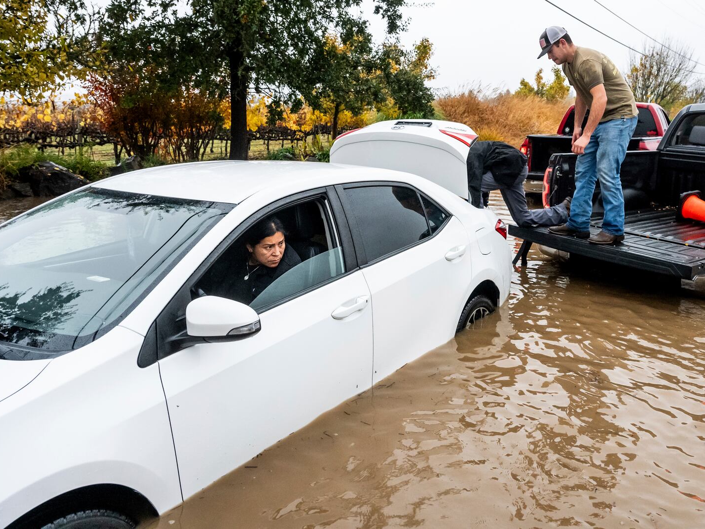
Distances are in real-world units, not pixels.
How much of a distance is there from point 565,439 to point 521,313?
2277mm

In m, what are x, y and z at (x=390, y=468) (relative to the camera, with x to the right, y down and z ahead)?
(0.20, 1.07, 3.36)

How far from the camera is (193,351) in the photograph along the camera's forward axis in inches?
101

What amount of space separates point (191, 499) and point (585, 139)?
16.1ft

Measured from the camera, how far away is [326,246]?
3.41 m

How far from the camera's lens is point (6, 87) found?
10876mm

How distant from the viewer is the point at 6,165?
13.1 meters

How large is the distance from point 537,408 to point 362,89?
39.7ft

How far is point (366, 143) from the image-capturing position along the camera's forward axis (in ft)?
20.2

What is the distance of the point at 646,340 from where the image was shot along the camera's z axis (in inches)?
207

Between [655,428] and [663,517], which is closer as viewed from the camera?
[663,517]

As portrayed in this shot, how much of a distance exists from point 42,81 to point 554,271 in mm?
9497

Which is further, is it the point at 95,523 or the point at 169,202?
the point at 169,202

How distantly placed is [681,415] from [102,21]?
13470 millimetres

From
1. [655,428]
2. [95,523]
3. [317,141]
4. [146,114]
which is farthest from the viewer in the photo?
[317,141]

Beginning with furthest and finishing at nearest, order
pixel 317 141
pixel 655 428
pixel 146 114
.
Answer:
1. pixel 317 141
2. pixel 146 114
3. pixel 655 428

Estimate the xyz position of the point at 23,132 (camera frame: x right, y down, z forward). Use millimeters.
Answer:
(-9800, -3934, 19114)

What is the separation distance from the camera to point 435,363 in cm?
432

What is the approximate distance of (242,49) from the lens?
12.6 metres

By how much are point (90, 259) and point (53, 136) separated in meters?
18.5

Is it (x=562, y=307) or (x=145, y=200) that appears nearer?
(x=145, y=200)

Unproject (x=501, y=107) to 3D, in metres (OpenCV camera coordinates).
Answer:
(5.80, -6.11, 25.10)

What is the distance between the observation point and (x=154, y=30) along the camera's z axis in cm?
1322
